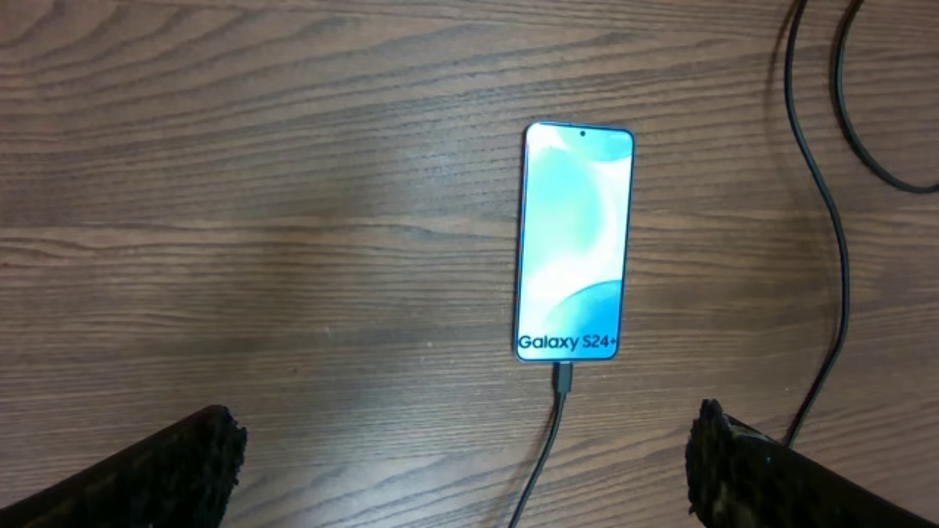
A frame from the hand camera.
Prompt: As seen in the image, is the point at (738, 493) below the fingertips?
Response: yes

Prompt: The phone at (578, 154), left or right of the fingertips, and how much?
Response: right: 7.1cm

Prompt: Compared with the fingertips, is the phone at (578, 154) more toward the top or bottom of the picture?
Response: top

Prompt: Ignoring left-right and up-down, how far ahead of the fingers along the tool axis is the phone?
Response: 24.1cm

